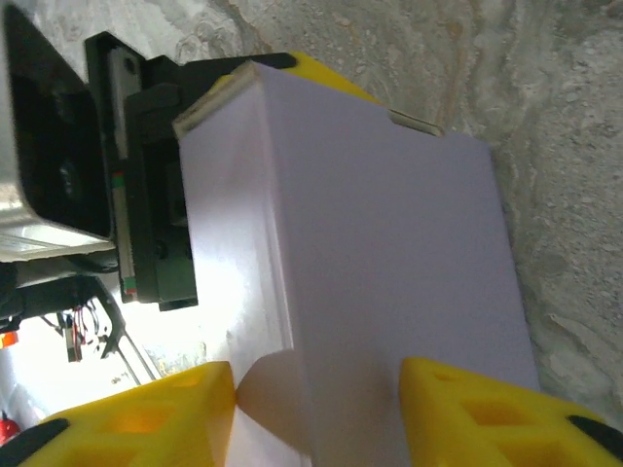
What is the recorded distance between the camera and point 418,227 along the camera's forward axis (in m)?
0.118

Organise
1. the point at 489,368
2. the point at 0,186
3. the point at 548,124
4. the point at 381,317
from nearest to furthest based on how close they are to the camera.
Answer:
the point at 0,186 → the point at 381,317 → the point at 489,368 → the point at 548,124

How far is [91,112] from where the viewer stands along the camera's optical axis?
118mm

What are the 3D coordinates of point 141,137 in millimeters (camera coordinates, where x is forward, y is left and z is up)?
(123, 56, 31)

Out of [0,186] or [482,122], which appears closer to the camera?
[0,186]

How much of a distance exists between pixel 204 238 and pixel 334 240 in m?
0.036

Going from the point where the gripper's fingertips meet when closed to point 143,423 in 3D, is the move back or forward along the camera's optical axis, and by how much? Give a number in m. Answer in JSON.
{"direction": "back", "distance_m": 0.021}

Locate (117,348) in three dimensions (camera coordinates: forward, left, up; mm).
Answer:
(436, 226, -133)

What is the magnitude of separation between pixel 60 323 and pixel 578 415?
592 mm

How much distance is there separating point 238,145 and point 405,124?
0.065 meters

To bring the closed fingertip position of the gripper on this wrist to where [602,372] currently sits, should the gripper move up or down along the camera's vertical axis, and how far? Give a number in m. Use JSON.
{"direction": "down", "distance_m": 0.027}

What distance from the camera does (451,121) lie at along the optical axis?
7.78 inches

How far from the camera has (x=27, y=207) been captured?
7.6 centimetres

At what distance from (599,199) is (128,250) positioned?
0.627 ft

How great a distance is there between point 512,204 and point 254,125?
150 mm

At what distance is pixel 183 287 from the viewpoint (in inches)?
4.97

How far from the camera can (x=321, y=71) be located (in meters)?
0.127

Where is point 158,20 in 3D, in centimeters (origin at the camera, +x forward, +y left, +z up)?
(33.5, 13.8, 19.0)

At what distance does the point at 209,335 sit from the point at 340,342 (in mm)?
38

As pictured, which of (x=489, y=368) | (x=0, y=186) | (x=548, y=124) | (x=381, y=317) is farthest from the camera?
(x=548, y=124)

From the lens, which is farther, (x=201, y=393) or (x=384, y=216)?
(x=384, y=216)

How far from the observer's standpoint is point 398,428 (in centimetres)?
9.4

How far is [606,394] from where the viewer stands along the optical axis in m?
0.169

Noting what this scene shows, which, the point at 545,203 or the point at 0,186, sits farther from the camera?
the point at 545,203

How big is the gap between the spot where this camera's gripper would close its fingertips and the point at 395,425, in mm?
23

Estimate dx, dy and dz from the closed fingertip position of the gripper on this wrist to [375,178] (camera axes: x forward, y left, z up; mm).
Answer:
(12, -16, 51)

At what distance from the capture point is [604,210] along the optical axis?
164 mm
